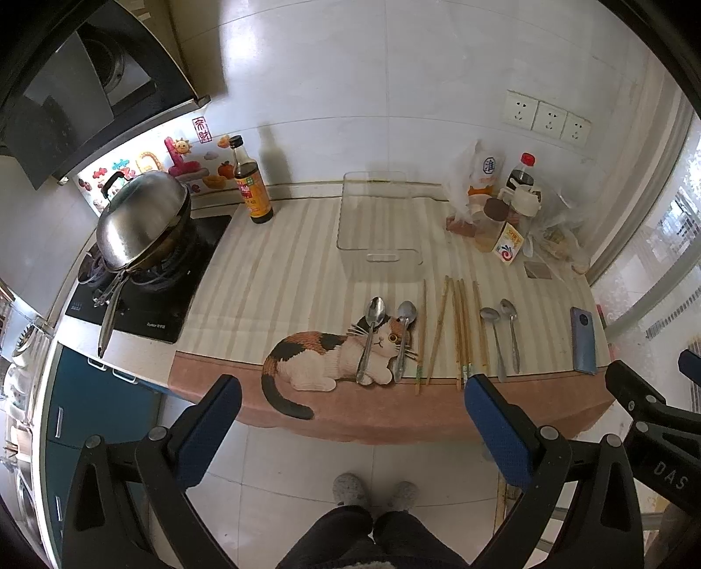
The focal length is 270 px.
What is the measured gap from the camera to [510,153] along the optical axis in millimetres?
515

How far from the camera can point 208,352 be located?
47.7cm

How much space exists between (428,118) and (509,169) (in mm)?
256

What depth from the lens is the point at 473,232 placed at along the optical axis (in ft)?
1.915

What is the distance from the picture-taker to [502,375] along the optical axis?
1.365 ft

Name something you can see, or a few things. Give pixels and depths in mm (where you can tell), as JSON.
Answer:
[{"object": "blue phone", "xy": [584, 339]}, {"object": "sauce bottle", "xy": [252, 184], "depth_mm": 562}, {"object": "lidded wok", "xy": [140, 219], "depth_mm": 430}, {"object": "empty clear plastic tray", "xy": [377, 219]}]

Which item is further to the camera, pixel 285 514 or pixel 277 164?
pixel 285 514

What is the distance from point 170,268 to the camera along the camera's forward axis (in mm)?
547

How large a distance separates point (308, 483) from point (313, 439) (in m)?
0.210

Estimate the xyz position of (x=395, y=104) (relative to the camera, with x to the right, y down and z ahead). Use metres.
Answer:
(0.092, -0.417, 0.470)

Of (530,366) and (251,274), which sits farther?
(251,274)

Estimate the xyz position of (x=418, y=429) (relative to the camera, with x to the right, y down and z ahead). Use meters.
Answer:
(0.109, 0.218, 0.397)

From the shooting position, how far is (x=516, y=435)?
6.6cm

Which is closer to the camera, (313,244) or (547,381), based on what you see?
(547,381)

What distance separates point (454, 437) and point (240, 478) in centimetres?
106.5

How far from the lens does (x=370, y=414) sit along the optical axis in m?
0.407

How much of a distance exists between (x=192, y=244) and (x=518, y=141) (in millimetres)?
849

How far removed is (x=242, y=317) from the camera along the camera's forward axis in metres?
0.516
